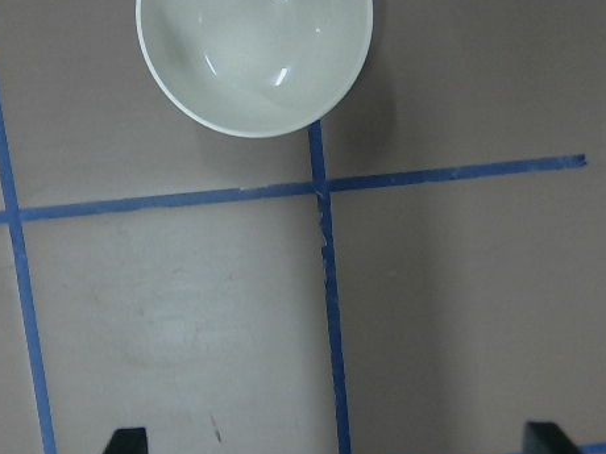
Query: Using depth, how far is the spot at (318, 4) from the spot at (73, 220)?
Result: about 246 mm
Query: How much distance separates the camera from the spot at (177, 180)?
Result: about 467 mm
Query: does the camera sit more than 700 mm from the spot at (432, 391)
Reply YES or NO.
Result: NO
